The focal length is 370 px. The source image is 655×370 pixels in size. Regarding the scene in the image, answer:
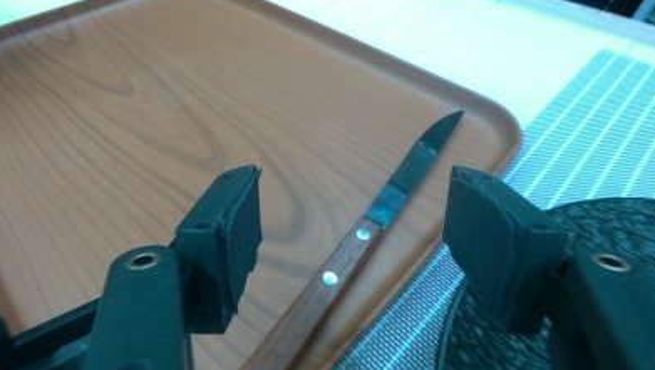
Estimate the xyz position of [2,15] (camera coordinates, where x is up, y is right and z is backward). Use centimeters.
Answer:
(16.0, -30.6, -33.8)

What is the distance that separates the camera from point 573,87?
10.24 inches

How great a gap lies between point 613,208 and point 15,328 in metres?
0.262

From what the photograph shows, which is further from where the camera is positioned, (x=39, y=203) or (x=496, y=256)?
(x=39, y=203)

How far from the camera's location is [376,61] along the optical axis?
0.269m

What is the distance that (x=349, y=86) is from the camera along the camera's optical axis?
25.8 cm

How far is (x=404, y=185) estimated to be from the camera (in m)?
0.194

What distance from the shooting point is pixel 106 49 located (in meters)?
0.296

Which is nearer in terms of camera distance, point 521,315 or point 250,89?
point 521,315

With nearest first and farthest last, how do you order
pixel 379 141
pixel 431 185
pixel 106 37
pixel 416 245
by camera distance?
pixel 416 245 → pixel 431 185 → pixel 379 141 → pixel 106 37

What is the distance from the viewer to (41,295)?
159 mm

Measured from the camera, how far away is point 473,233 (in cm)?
8.9

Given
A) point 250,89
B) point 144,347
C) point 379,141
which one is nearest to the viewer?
point 144,347

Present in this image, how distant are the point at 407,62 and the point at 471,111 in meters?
0.058

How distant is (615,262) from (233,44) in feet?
0.971

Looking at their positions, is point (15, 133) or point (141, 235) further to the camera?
point (15, 133)

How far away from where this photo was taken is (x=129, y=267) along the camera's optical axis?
0.220 feet

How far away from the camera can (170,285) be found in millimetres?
62

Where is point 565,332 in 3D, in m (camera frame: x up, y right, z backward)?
(-0.028, 0.045, -0.068)

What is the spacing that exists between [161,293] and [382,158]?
0.167 m

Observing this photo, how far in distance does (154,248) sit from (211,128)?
0.563 feet

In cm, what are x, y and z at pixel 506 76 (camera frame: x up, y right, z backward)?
(8.1, 13.3, -27.1)

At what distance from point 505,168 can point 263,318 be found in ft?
0.511
